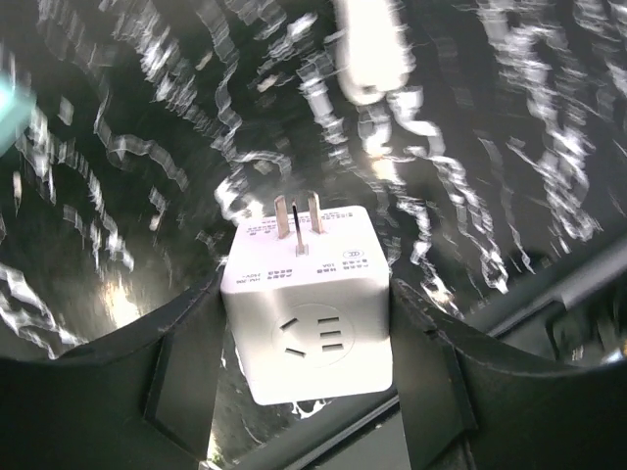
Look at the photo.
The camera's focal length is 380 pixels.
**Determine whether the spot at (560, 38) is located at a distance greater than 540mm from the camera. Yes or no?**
no

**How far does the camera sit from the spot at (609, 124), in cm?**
roughly 39.4cm

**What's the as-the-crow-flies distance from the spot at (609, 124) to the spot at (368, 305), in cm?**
roughly 41.5cm

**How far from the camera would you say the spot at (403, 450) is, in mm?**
roughly 338mm

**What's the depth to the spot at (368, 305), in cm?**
roughly 13.2cm

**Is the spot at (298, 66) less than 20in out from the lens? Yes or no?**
yes

